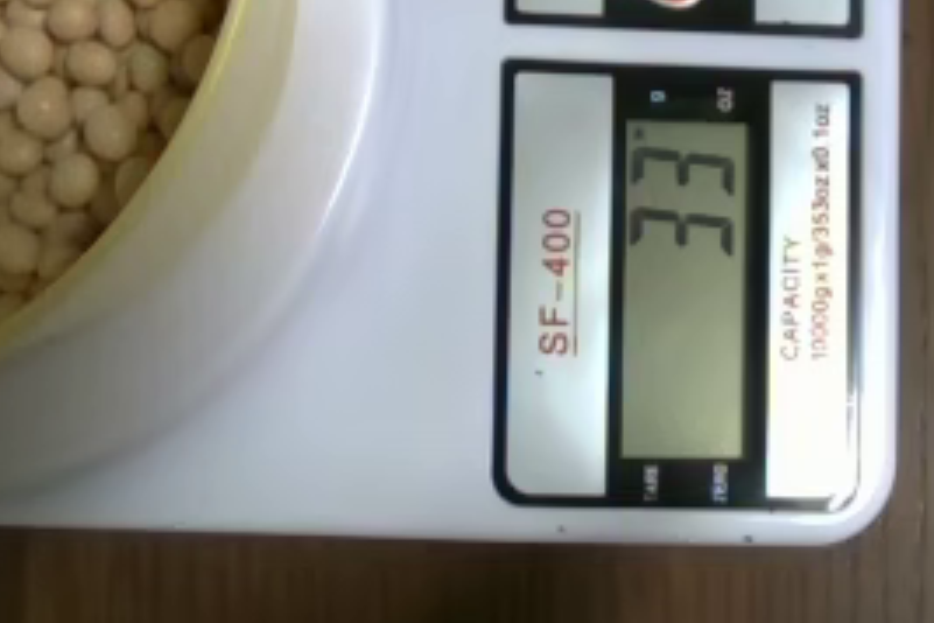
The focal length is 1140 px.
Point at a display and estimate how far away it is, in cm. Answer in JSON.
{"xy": [683, 344], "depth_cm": 17.4}
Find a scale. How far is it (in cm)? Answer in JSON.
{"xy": [543, 260], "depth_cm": 17.5}
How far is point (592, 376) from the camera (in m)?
0.174
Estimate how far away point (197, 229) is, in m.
0.145
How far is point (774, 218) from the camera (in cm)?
17.6
